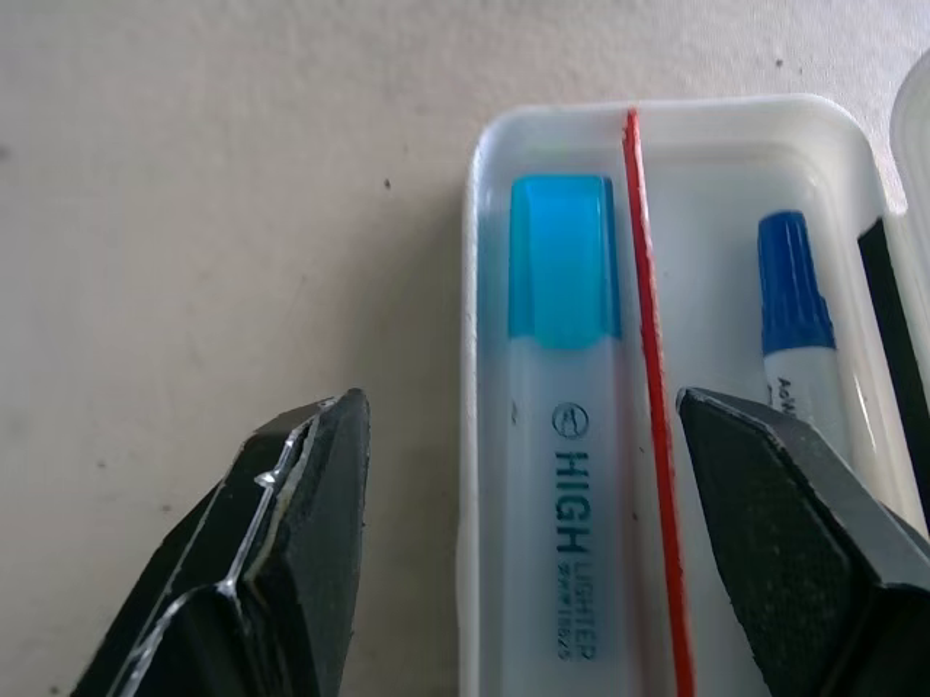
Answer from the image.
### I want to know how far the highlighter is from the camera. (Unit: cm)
11.2 centimetres

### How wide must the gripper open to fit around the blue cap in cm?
2.2 centimetres

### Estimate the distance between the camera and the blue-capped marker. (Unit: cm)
11.5 centimetres

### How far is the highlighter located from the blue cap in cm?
3.7 centimetres

